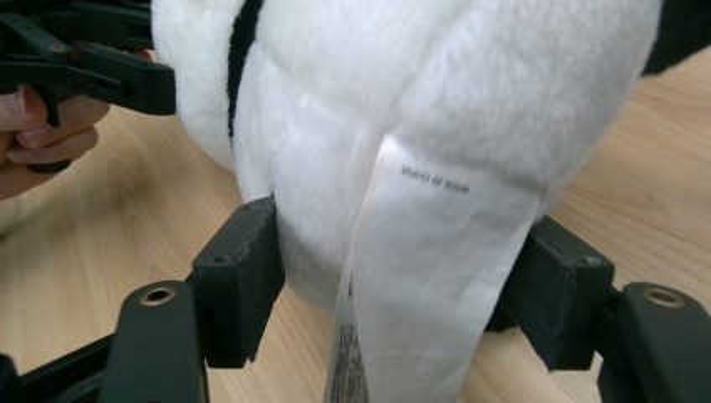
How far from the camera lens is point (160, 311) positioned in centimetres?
6.1

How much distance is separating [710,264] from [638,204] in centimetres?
3.5

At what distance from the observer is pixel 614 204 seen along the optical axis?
0.172 metres

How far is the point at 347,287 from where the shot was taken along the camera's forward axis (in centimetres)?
8.2

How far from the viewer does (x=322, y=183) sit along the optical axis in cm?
10.1

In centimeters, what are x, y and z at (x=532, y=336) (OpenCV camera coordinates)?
(3.9, 2.9, 7.9)

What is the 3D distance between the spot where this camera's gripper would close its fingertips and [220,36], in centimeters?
9.6

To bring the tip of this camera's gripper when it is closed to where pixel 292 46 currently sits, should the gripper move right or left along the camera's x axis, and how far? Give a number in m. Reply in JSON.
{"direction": "left", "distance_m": 0.026}

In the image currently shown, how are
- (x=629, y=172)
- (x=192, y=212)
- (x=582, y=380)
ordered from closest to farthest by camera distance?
(x=582, y=380) < (x=629, y=172) < (x=192, y=212)

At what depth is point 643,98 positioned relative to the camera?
19.7cm

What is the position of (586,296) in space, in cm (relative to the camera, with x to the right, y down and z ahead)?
(4.3, 1.8, 6.8)

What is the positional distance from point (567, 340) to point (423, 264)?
1.24 inches

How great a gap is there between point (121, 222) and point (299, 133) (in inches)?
9.57

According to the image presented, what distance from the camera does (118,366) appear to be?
50 millimetres

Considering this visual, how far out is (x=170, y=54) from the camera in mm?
162

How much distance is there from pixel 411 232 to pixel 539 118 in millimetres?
35

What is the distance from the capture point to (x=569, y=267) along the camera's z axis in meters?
0.067

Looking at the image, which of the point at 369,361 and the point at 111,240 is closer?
the point at 369,361

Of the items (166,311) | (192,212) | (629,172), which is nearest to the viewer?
(166,311)

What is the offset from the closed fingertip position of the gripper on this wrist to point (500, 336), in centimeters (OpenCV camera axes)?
(5.5, 5.2, 4.6)

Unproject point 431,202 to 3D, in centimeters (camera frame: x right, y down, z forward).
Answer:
(1.7, 0.0, 8.2)

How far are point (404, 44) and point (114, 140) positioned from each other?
1.181ft

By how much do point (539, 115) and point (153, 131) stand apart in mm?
344

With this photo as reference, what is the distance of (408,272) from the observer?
7.3 cm

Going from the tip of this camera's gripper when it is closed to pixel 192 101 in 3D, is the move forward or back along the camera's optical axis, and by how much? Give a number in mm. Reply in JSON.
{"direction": "forward", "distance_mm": 50}

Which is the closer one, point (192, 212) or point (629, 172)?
point (629, 172)

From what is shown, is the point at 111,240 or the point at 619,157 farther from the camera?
the point at 111,240
